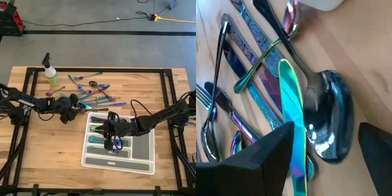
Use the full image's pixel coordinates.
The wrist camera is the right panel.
What depth does the camera see the teal-bladed knife @ <291, 109> at (meters)?
0.133 m.
Work out how far the gripper fingertips are from the large dark spoon @ <326, 122>. In meters, please.
0.013 m.
Need the vertical delta between the gripper's pointing axis and the teal-bladed knife @ <291, 109> in tool coordinates. In meters, please.
0.003 m up.
lateral offset of the teal-bladed knife @ <291, 109> from the gripper fingers (meters)?
0.026 m left.
